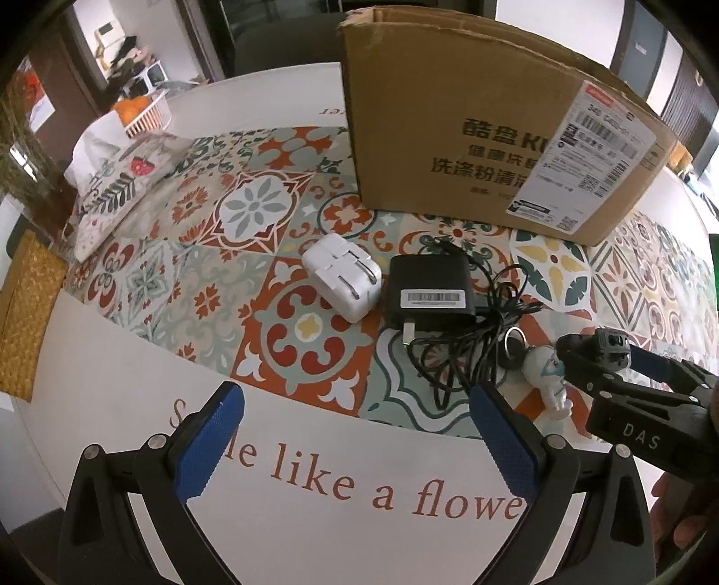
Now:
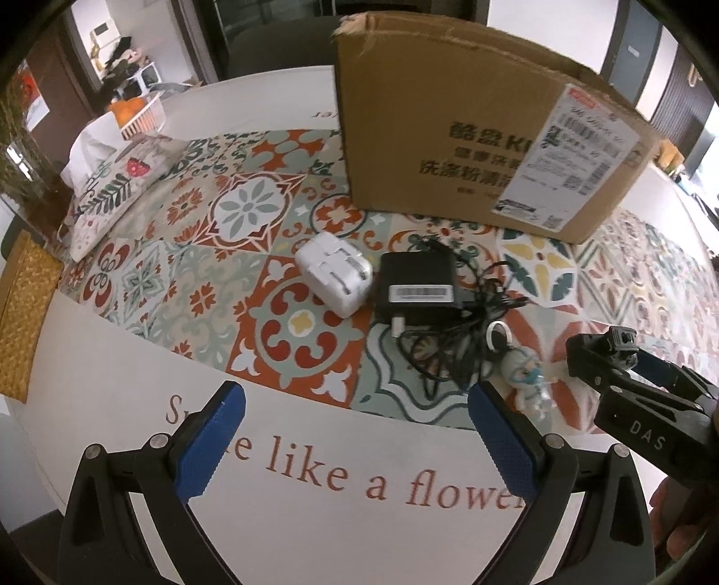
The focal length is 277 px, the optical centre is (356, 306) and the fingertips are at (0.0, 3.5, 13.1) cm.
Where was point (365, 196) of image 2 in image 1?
[375, 196]
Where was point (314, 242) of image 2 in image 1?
[321, 245]
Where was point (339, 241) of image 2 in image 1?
[347, 243]
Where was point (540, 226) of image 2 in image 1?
[555, 227]
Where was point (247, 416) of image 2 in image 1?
[247, 417]
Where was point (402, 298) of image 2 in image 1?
[414, 303]
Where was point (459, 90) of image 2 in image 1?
[473, 85]
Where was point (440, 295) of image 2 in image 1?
[453, 300]
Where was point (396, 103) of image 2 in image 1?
[407, 98]
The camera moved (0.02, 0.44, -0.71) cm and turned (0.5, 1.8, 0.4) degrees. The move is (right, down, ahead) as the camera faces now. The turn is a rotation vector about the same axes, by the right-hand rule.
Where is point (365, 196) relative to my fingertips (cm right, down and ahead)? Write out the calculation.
Same point in image 1: (375, 196)
Lens distortion: small
Without the rotation = (375, 196) rotated by (-0.5, -1.8, -0.4) degrees = (365, 199)
Parallax in y = 199 - 196 = 3 px, too small to triangulate
Depth ~ 21.3 cm
Right of the camera ~ 0.7 cm
Down from the camera ~ -8.9 cm
From the fingertips = (right, down, depth) - fingertips = (0.7, -8.9, 21.3) - (0.0, 3.5, 13.1) = (0.7, -12.4, 8.2) cm
Would closing now pinch that exact spot? no
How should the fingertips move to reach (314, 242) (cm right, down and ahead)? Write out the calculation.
Same point in image 1: (321, 245)
Lens distortion: small
Without the rotation = (321, 245) rotated by (-0.5, -1.8, -0.4) degrees = (312, 248)
Parallax in y = 248 - 242 = 6 px, too small to triangulate
Depth ~ 16.6 cm
Right of the camera = (x - centre x) * depth / focal length = (314 - 356) * 16.6 / 277 = -2.5 cm
Down from the camera = (y - centre y) * depth / focal length = (242 - 306) * 16.6 / 277 = -3.8 cm
From the fingertips = (right, down, depth) - fingertips = (-2.5, -3.8, 16.6) - (0.0, 3.5, 13.1) = (-2.5, -7.3, 3.5) cm
Would closing now pinch that exact spot? no
